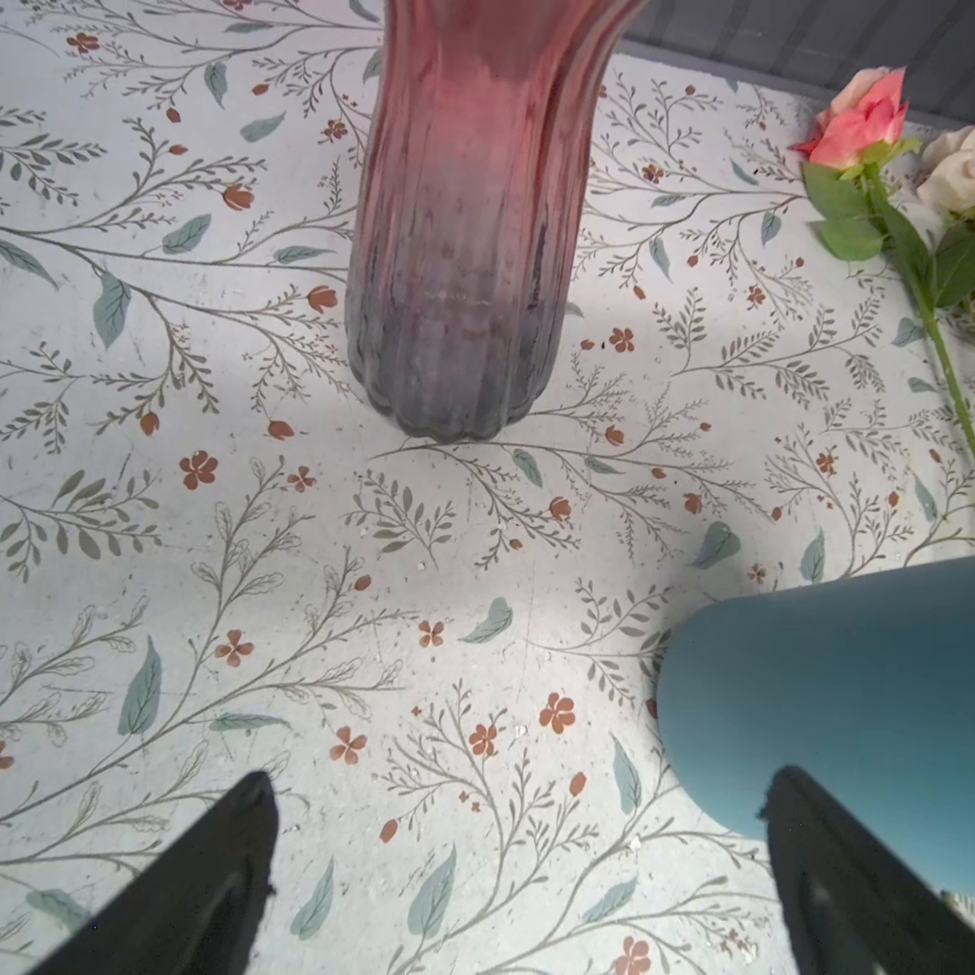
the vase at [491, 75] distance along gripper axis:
9 centimetres
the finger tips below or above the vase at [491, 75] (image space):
below
